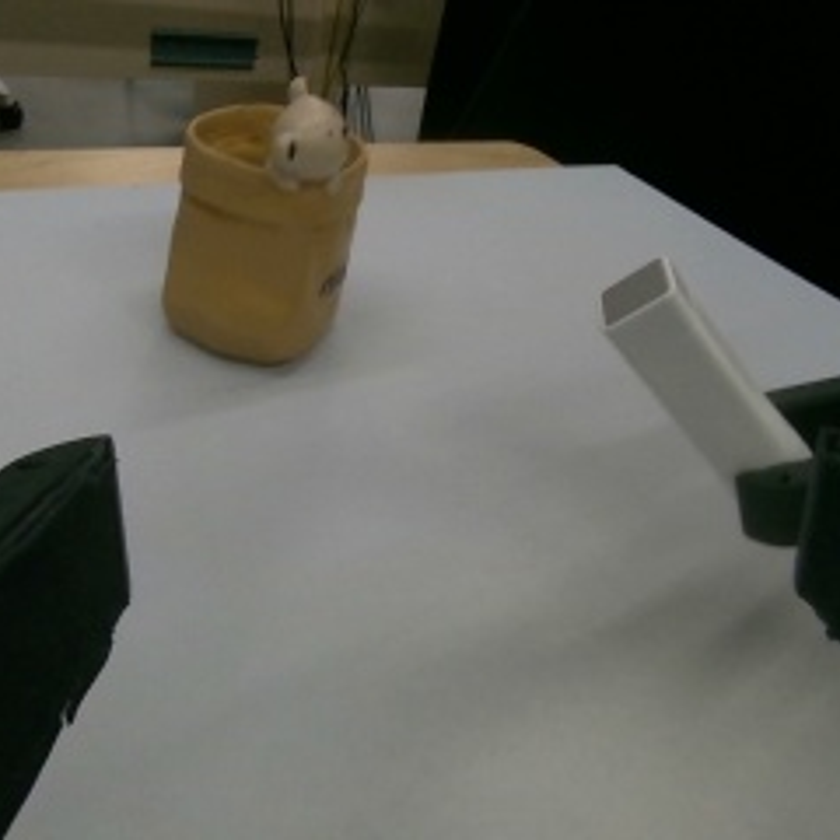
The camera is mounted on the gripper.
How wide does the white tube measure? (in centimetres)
2.0

